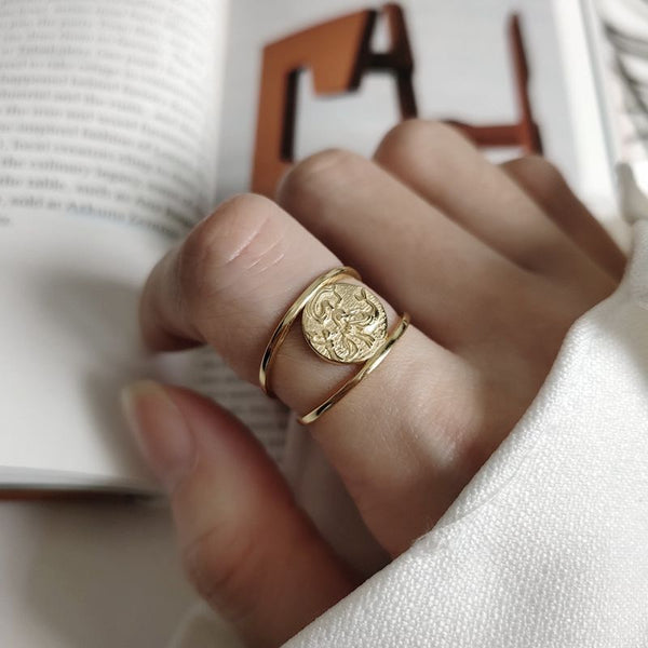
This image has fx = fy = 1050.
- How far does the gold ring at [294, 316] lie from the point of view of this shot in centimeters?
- 13.1 cm
